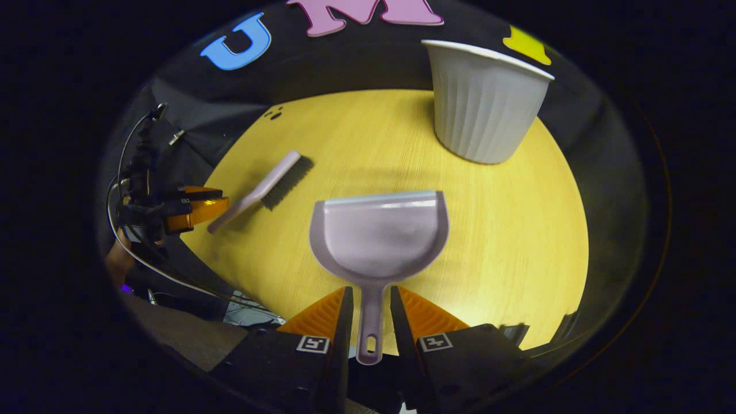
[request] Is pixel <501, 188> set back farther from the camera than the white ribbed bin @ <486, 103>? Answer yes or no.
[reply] Yes
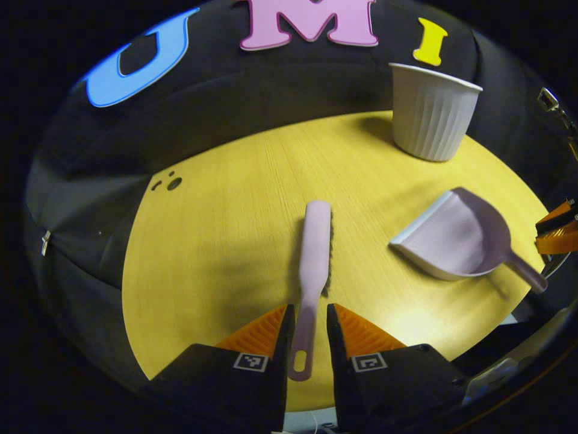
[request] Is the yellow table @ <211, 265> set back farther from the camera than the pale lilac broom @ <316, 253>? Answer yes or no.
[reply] Yes
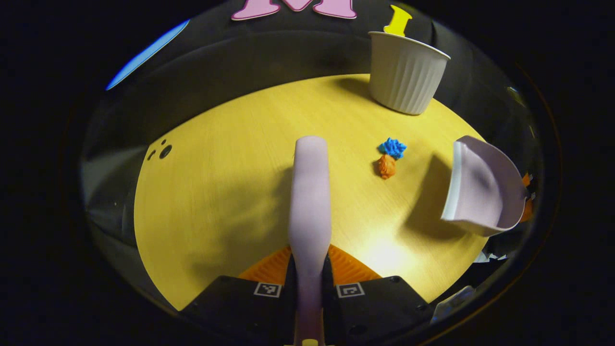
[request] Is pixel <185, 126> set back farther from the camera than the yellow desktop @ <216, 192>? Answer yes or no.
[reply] Yes
